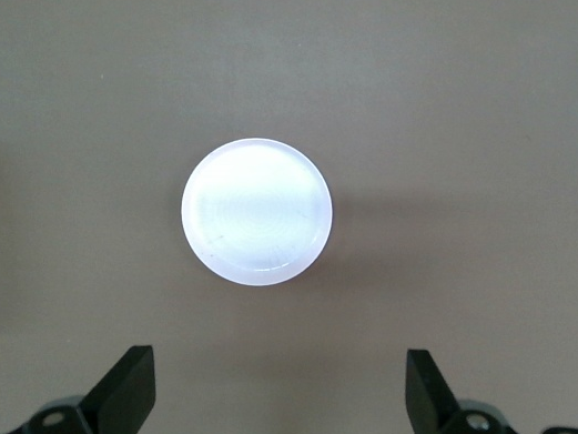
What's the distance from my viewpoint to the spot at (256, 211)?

0.542m

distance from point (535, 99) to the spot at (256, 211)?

0.372m

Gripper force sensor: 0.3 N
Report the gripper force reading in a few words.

0.3 N

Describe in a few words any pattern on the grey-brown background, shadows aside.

Plain, with a few tiny specks

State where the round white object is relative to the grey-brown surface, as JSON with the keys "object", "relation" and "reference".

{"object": "round white object", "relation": "on", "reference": "grey-brown surface"}

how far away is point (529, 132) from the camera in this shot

0.515m

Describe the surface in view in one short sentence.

It is a plain, smooth, grey-brown surface.

